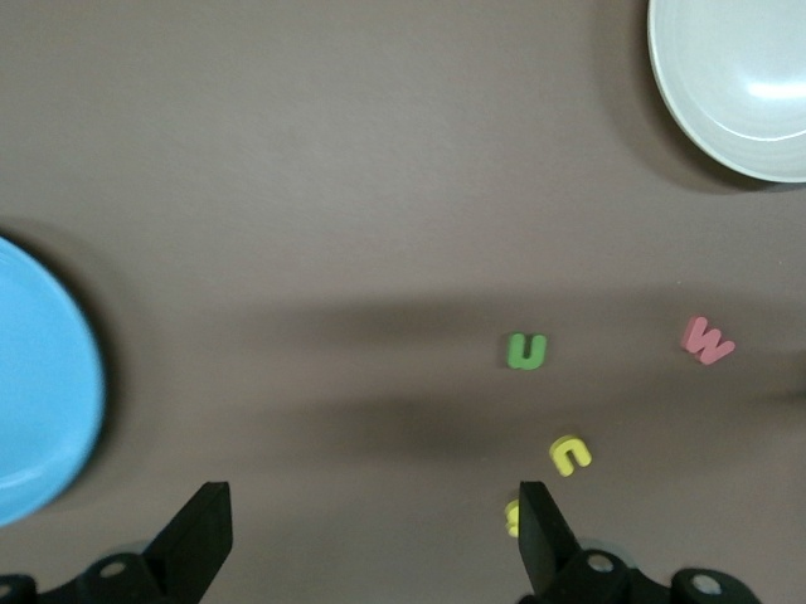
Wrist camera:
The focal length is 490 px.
### Tell me the end-effector-frame translation to the blue plate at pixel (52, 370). (Unit: centimetres)
21.2 to the left, then 1.1 up, then 14.0 forward

